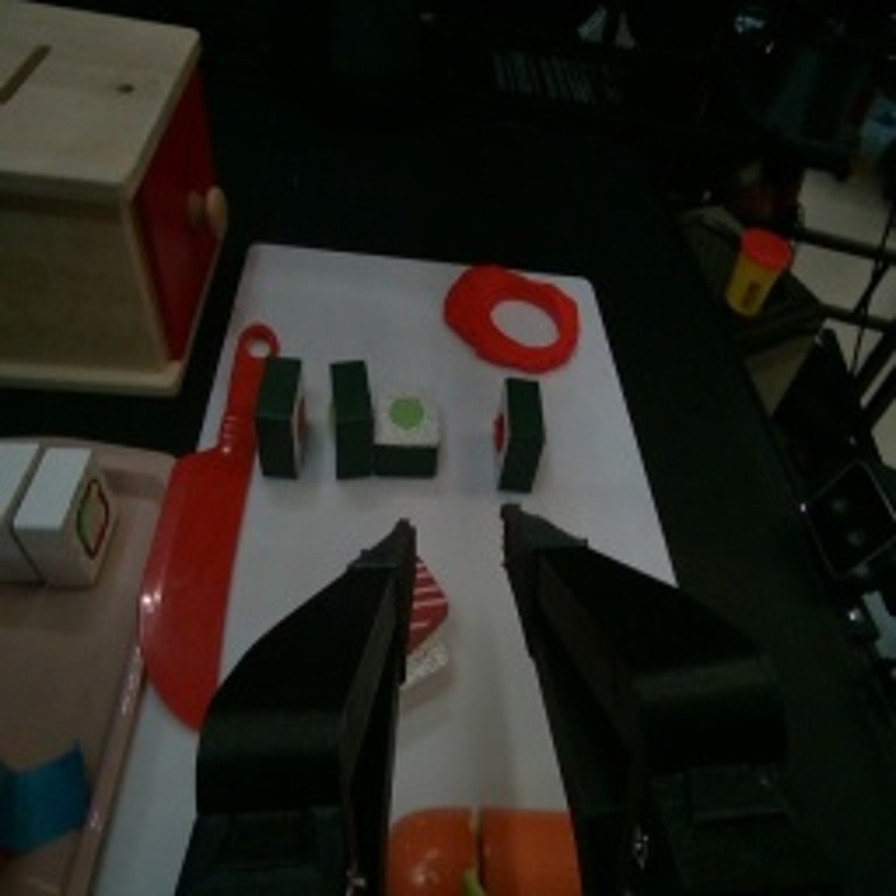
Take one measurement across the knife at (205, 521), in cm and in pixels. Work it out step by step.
Actual size ≈ 3.9 cm
Edge pixels: (162, 513), (238, 527)
Size in pixels = √((238 − 162)² + (527 − 513)²) = 77 px
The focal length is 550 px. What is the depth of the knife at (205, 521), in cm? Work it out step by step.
Distance from the camera = focal length × actual size ÷ size in pixels = 550 × 3.9 ÷ 77 = 27.9 cm
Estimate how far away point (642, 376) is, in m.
0.418
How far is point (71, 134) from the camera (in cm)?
26.5
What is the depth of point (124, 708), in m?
0.244
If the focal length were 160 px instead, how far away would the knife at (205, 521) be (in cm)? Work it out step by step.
Distance from the camera = focal length × actual size ÷ size in pixels = 160 × 3.9 ÷ 77 = 8.1 cm
